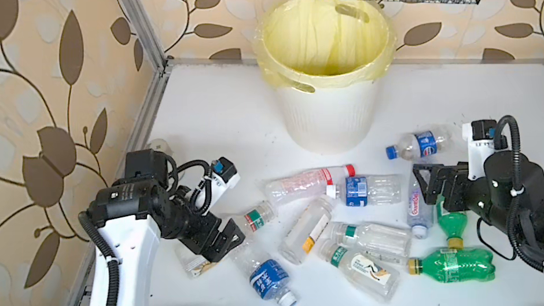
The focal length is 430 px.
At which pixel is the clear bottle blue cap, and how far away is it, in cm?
(429, 142), 99.2 cm
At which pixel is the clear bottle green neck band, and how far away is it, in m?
(386, 244), 0.877 m
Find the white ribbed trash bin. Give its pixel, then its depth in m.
(338, 118), 0.924 m
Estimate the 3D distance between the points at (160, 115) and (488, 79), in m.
0.91
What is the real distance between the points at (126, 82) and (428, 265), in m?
0.83
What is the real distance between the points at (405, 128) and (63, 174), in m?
0.76
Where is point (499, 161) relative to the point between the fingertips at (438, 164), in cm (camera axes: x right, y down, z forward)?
3.6, -2.9, -18.6
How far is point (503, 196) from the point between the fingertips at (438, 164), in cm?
21.3
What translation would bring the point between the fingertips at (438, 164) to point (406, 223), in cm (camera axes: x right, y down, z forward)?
-3.2, 14.7, 15.5
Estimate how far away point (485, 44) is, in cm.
119.8
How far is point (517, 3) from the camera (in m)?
1.10
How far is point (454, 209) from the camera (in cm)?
65.6
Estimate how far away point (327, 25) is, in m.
1.01
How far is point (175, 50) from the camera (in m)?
1.24
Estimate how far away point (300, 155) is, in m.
1.05
